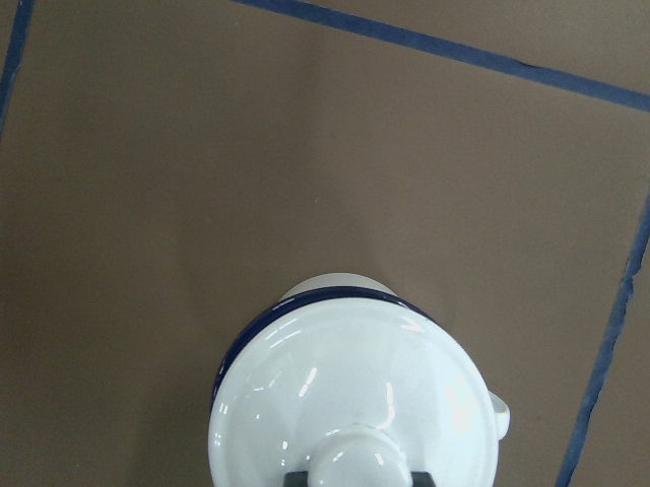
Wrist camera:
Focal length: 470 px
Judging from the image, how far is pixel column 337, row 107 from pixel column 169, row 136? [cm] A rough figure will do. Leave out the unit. 10
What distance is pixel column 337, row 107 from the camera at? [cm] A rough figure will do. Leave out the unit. 28
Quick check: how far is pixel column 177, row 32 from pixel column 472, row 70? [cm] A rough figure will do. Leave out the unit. 18
